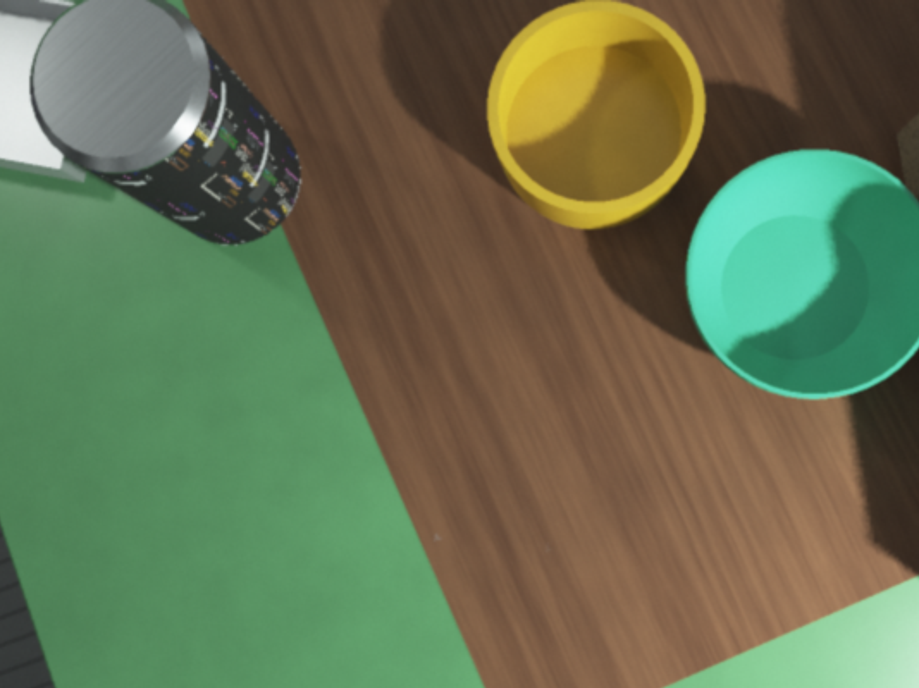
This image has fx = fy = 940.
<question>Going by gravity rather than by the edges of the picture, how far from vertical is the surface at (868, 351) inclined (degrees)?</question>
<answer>about 43°</answer>
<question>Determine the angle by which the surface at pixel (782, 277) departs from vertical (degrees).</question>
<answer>about 90°</answer>
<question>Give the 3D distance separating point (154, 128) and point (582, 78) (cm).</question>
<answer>about 20 centimeters</answer>
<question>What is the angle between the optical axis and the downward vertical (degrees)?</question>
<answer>about 9°</answer>
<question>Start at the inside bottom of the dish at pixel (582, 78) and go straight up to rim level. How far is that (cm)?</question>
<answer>about 3 centimeters</answer>
